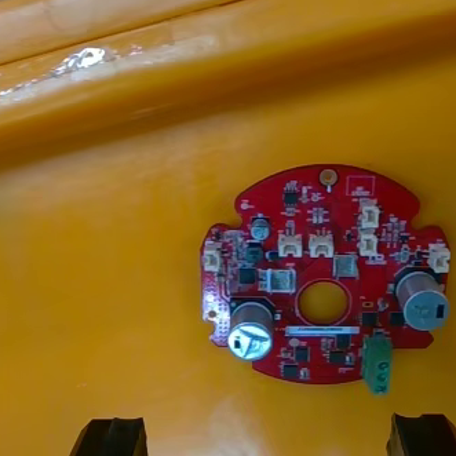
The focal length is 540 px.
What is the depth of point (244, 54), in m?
0.137
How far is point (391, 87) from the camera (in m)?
0.197
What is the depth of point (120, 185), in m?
0.203
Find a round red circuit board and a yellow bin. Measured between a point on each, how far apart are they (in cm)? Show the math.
Round red circuit board: at (324, 277), depth ≈ 19.9 cm
Yellow bin: at (79, 288), depth ≈ 21.0 cm
Offset in the image plane ≈ 9.4 cm
Depth offset = 21.0 - 19.9 = 1.1 cm
Total distance = √(offset in the image plane² + depth offset²) = √(9.4² + 1.1²) = 9.5 cm
